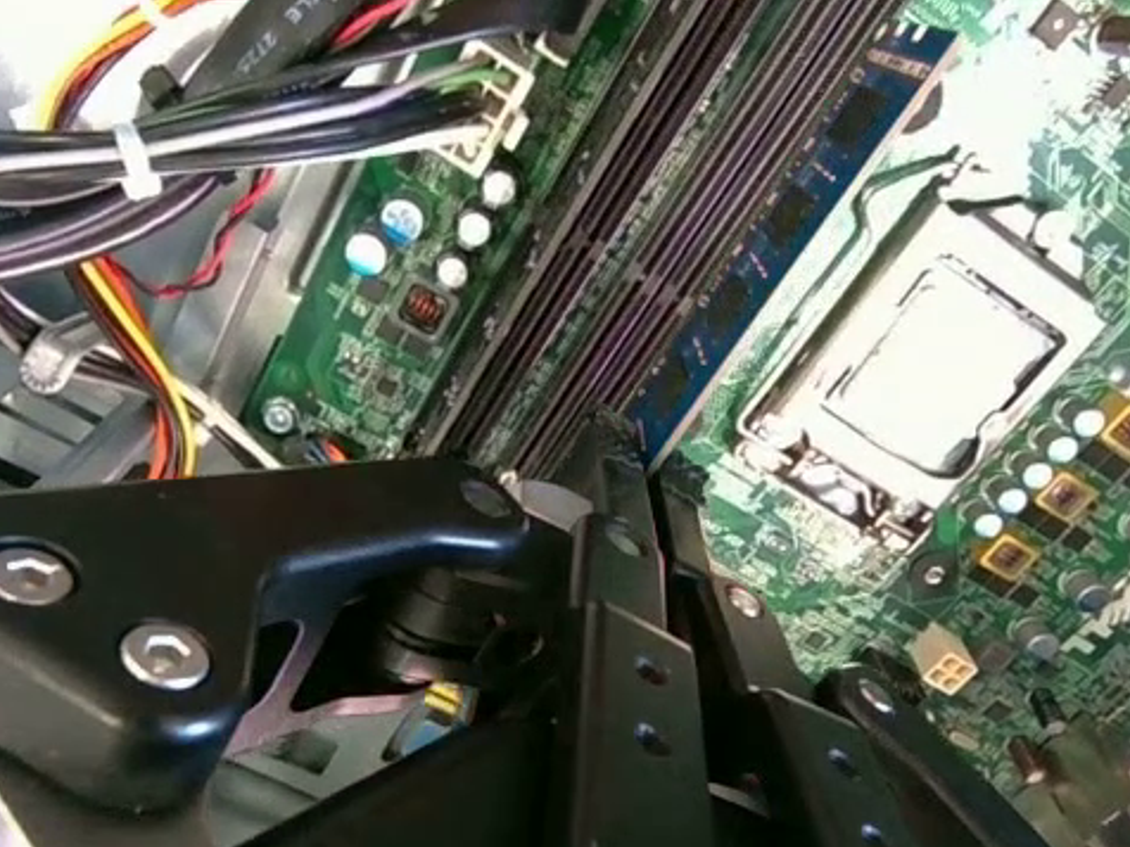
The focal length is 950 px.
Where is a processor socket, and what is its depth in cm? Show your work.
Location: (950, 335)
Edge pixels: (817, 502), (1026, 244)
Apparent size = √((1026 − 817)² + (502 − 244)²) = 332 px
Actual size ≈ 6.5 cm
Depth = focal length × actual size / apparent size = 950 × 6.5 / 332 = 18.6 cm
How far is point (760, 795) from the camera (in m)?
0.093
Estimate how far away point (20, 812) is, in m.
0.066
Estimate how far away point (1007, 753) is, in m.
0.250
